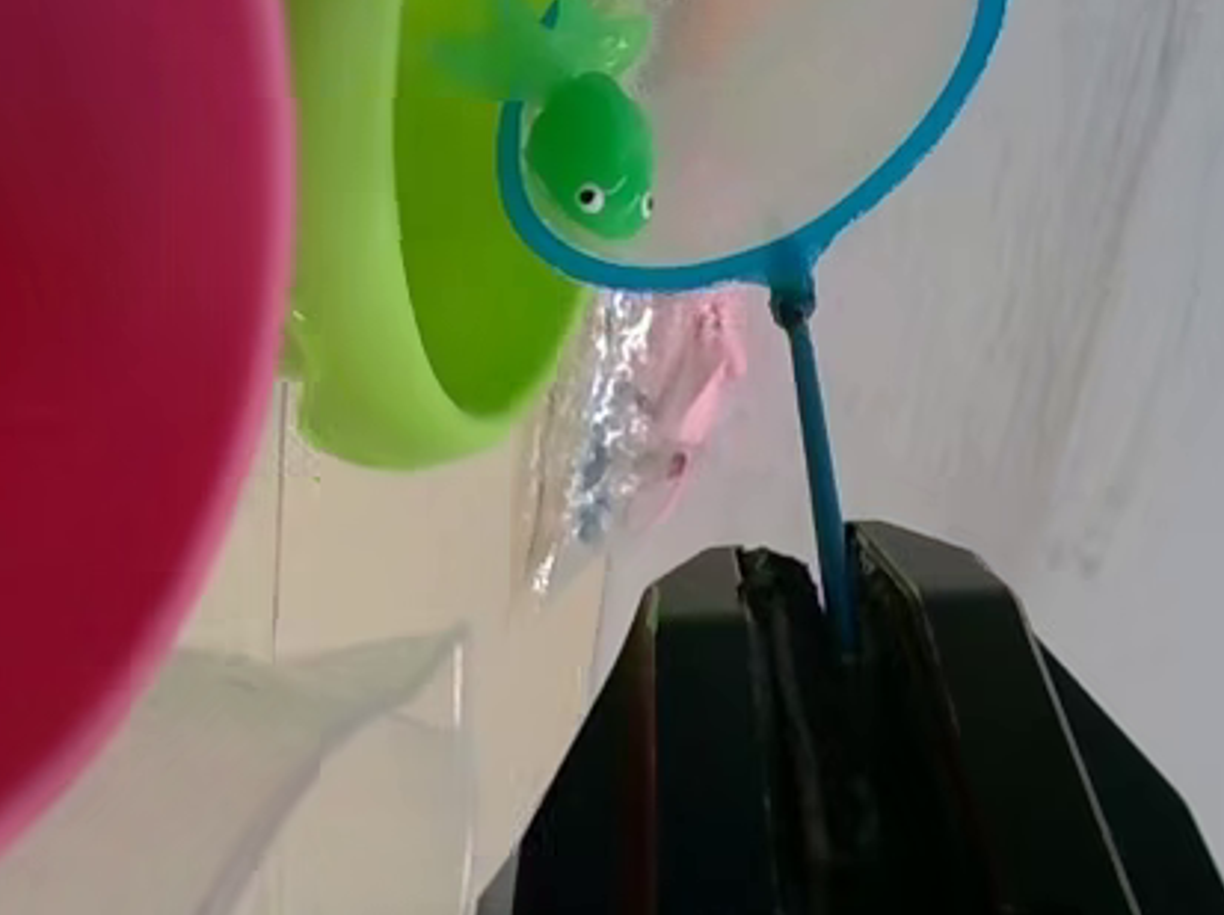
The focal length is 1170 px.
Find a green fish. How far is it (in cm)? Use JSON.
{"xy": [591, 143], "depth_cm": 16.9}
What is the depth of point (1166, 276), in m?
0.66
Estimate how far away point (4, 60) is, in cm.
11.8
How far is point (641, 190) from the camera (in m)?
0.17
